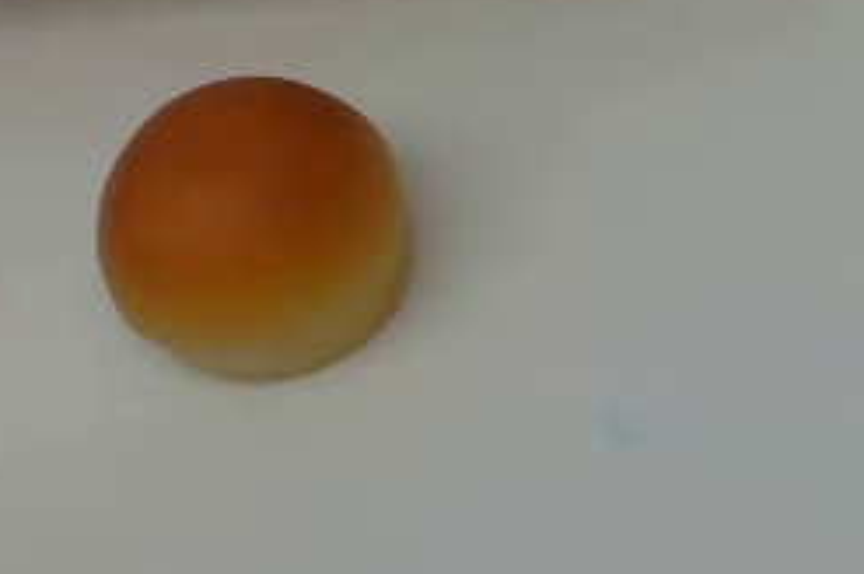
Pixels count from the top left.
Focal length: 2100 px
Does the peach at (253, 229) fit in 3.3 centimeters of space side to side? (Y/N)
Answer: N
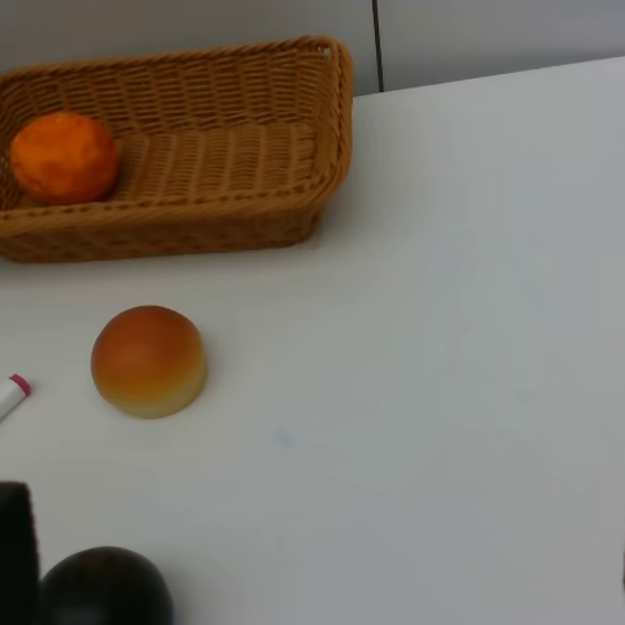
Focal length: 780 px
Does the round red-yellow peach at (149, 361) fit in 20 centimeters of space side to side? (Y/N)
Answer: Y
